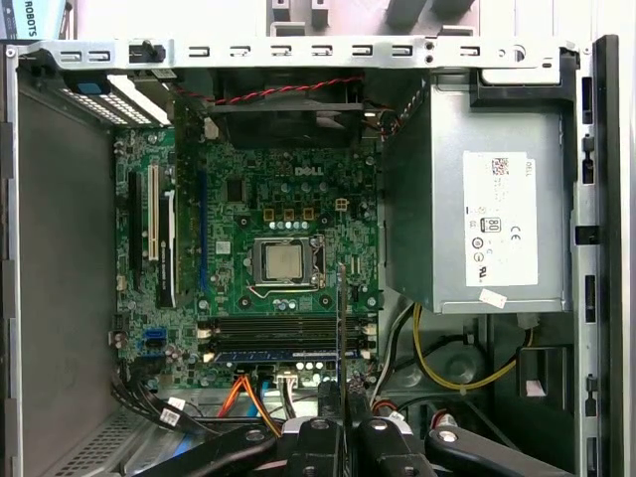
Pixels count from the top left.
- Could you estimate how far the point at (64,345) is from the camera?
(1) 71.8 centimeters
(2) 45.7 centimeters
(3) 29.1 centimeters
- (3) 29.1 centimeters
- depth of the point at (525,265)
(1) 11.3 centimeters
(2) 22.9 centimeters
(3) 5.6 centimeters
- (2) 22.9 centimeters
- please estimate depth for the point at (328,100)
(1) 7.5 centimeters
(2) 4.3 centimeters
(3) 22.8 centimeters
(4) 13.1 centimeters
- (3) 22.8 centimeters
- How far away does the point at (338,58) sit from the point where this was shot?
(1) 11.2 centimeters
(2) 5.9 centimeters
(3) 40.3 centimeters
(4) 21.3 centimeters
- (4) 21.3 centimeters
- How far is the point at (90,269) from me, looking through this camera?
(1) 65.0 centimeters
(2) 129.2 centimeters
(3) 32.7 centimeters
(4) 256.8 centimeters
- (3) 32.7 centimeters
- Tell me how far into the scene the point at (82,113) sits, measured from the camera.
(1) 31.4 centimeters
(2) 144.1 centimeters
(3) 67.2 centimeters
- (1) 31.4 centimeters
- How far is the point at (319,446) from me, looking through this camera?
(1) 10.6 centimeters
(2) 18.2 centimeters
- (1) 10.6 centimeters
